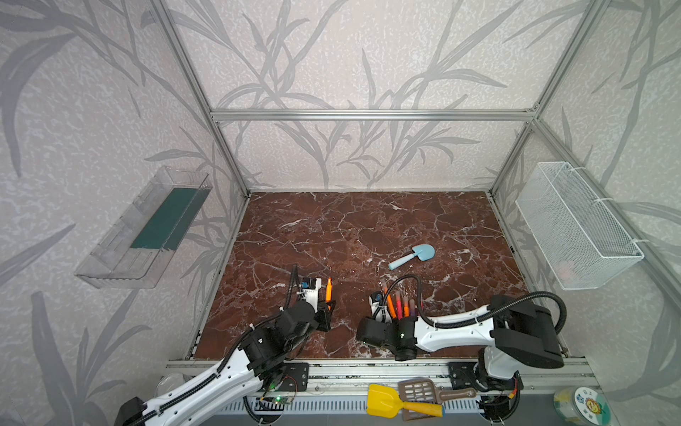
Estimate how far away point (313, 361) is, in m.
0.790
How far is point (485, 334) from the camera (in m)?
0.460
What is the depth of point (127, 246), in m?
0.645
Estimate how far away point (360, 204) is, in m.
1.191
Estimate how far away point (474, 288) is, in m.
0.934
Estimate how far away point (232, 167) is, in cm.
112.4
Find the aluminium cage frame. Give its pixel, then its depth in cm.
(378, 368), 78.1 cm
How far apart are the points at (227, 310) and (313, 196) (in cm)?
58.0
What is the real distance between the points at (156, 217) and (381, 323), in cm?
66.8
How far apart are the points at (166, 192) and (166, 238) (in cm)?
24.0
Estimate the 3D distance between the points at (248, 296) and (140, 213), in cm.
41.6
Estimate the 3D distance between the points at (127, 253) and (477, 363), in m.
0.985
